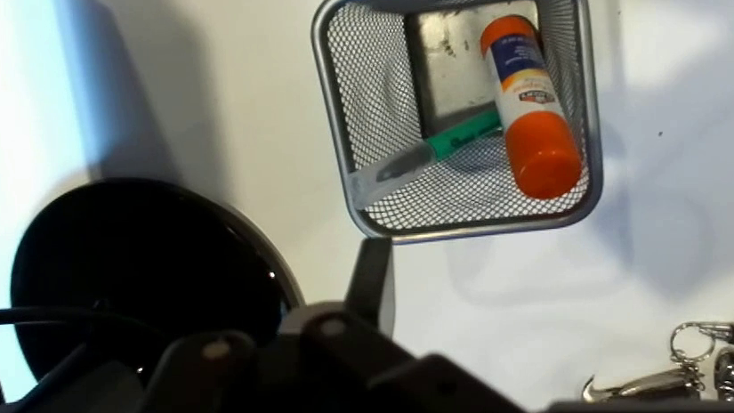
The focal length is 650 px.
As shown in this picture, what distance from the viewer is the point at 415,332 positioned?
0.399 m

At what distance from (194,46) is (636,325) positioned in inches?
11.72

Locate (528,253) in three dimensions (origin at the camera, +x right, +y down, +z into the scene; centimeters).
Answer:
(9.2, 2.7, 36.4)

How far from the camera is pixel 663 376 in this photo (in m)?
0.367

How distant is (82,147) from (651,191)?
0.335m

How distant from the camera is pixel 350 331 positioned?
0.384 feet

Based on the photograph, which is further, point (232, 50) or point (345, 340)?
point (232, 50)

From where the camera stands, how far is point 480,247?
371 millimetres

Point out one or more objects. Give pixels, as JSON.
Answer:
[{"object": "glue stick", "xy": [529, 102]}, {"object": "green pen", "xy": [442, 144]}, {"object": "basket", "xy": [374, 77]}]

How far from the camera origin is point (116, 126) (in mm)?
408

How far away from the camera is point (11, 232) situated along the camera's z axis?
45.2cm

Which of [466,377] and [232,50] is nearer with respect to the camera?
[466,377]

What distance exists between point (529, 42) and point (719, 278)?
0.573 feet

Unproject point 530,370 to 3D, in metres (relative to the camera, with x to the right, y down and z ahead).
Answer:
(0.099, 0.100, 0.389)

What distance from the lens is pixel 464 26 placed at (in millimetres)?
331

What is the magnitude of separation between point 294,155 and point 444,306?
12.5 centimetres

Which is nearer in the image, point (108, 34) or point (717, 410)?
point (717, 410)

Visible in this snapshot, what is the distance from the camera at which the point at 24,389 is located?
0.486m
